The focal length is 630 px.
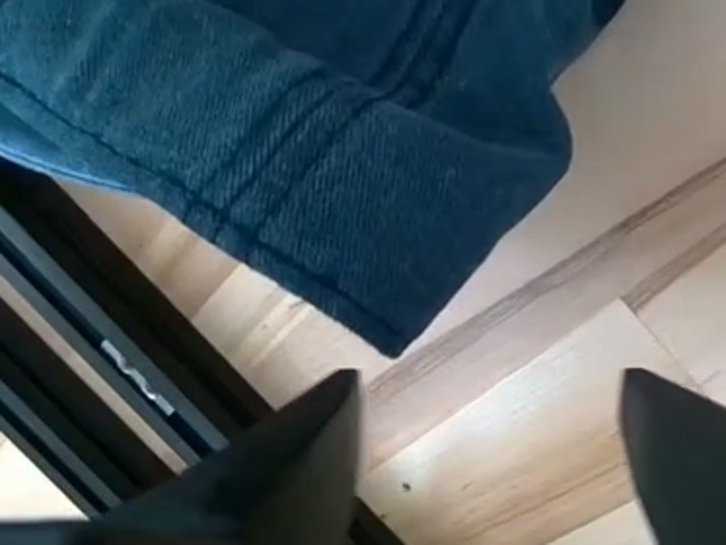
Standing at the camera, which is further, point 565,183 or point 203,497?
point 565,183

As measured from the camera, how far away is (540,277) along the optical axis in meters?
0.149

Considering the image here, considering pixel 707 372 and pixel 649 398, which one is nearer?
pixel 649 398

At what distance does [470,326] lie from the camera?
162 mm

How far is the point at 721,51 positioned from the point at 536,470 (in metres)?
0.113

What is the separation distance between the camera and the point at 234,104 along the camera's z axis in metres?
0.101

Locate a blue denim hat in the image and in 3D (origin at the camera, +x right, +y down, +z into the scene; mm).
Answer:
(257,111), at (-16, -25, 100)

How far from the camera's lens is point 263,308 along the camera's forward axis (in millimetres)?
187

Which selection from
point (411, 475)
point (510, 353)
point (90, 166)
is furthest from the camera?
point (411, 475)

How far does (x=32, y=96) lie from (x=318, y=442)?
79 mm

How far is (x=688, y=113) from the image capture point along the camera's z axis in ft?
0.405

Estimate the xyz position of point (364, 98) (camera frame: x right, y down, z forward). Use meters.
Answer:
(0.001, -0.027, 0.100)

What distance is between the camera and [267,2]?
0.129m

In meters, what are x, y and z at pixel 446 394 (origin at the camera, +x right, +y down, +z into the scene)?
(0.023, 0.034, 0.172)

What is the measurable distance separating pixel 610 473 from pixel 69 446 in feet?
0.560

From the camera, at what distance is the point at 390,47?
124 millimetres

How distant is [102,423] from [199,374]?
4.7cm

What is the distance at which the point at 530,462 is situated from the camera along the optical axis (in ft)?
0.551
